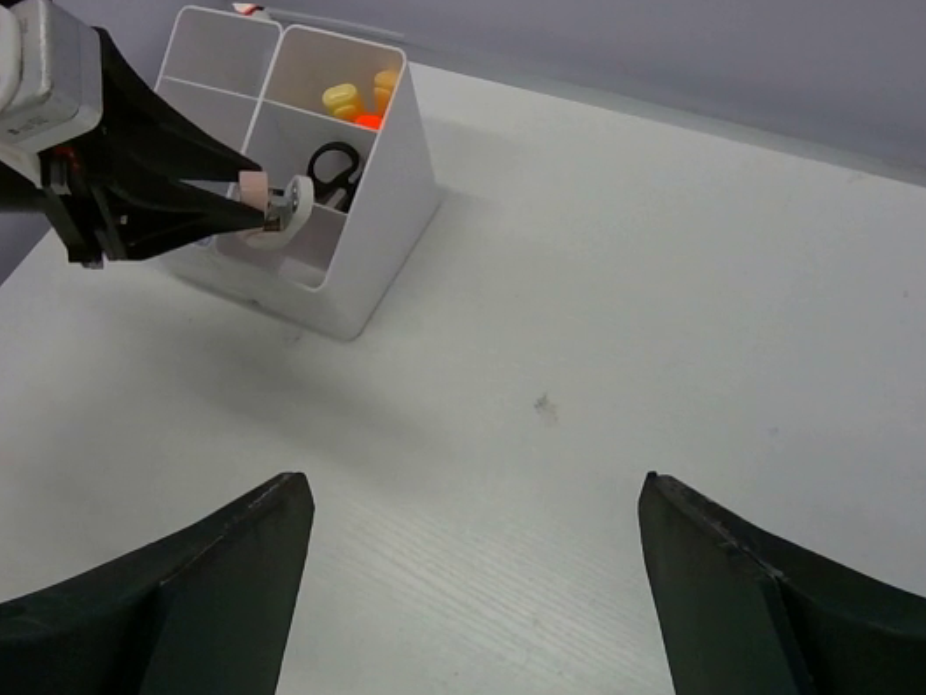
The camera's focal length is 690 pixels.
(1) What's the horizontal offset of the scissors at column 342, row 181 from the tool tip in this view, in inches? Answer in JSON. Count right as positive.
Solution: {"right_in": -4}
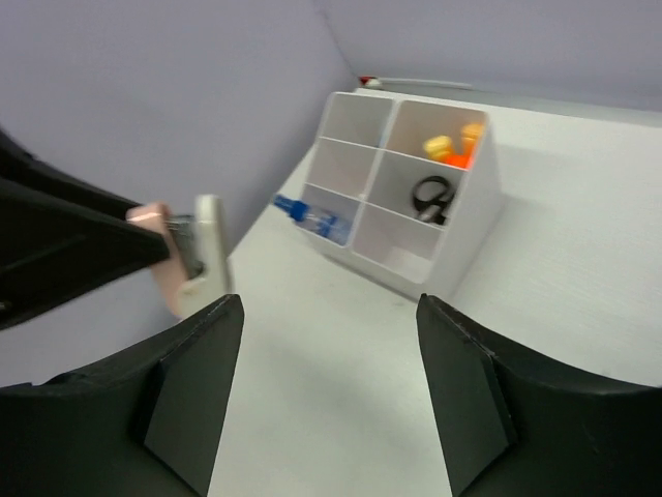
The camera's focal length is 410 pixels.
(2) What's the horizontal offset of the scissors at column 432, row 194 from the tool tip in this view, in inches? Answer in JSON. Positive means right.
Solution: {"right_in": 4}
